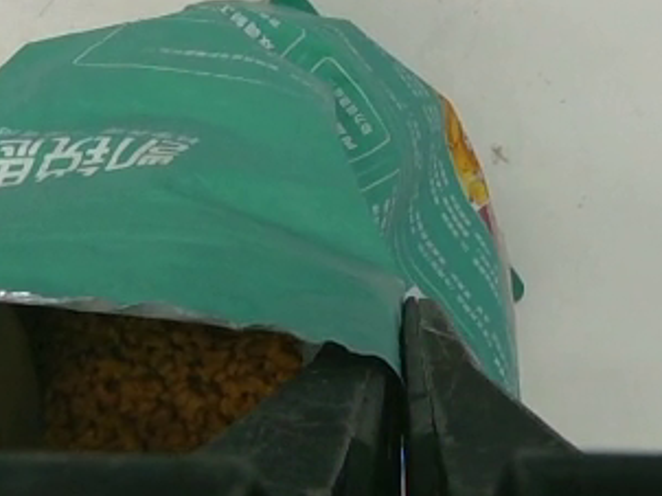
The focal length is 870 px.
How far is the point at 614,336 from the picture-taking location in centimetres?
52.3

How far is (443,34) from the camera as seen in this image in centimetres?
50.9

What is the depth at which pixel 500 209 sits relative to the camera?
0.511 m

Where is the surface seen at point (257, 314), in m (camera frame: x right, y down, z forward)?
(-0.010, 0.009, 0.121)

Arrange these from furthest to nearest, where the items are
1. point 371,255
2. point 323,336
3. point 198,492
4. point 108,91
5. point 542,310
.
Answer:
point 542,310 > point 108,91 > point 371,255 > point 323,336 > point 198,492

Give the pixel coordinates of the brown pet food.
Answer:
(145, 376)

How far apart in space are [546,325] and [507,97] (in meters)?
0.140

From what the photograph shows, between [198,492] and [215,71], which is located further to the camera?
[215,71]

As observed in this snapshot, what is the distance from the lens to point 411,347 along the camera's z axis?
0.385 feet

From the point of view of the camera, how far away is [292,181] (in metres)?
0.147

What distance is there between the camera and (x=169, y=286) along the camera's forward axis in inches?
5.00

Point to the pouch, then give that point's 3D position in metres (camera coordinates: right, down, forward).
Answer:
(202, 194), at (-0.021, -0.009, 0.143)

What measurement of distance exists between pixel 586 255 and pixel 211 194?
0.418 m

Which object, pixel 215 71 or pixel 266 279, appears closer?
pixel 266 279

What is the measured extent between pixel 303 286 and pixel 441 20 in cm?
41.4

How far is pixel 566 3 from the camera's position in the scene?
1.722ft

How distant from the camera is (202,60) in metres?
0.177

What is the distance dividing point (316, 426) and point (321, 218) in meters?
0.060

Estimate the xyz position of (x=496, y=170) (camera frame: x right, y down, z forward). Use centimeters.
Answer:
(10.0, -4.7, 51.2)
